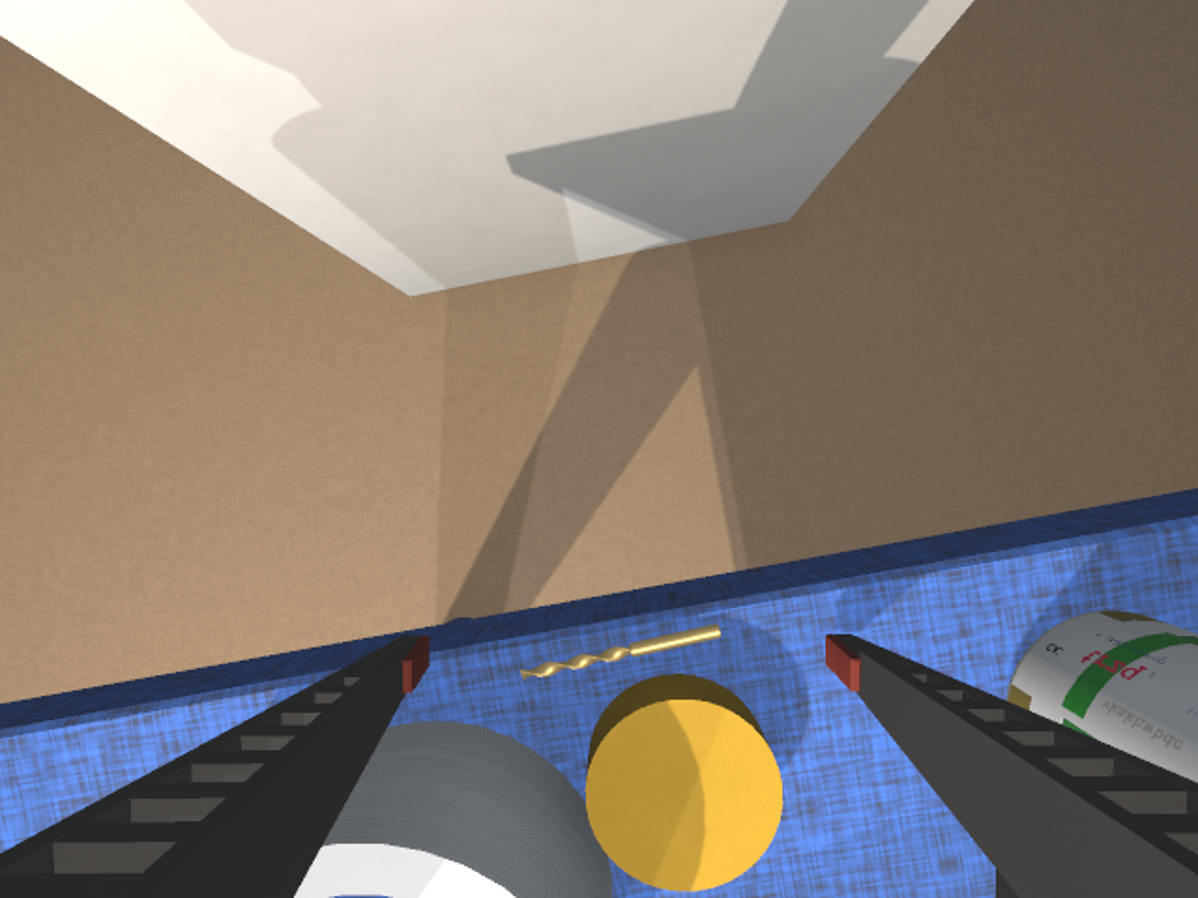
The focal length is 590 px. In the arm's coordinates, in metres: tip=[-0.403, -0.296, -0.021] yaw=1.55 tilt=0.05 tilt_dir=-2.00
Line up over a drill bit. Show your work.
Drill bit: pixel (629, 650)
Where the gripper would land: (627, 637)
Offset right in the image ≈ 0.000 m
Offset up in the image ≈ -0.003 m
Image right, in the arm's axes = (cos(yaw), sin(yaw)) = (cos(1.55), sin(1.55)) = (0.021, 1.000)
Image up, in the arm's axes = (-sin(yaw), cos(yaw)) = (-1.000, 0.021)
Move = offset right × image right + offset up × image up = 0.000 × (0.021, 1.000) + (-0.003) × (-1.000, 0.021) = (0.003, 0.000) m
Target = tip + move = (-0.403, -0.296) + (0.003, 0.000) = (-0.400, -0.296) m
Length of the move = √(0.003² + 0.000²) = 0.003 m
Lined up before the move (within 0.02 m)? 0.003 < 0.02, so yes
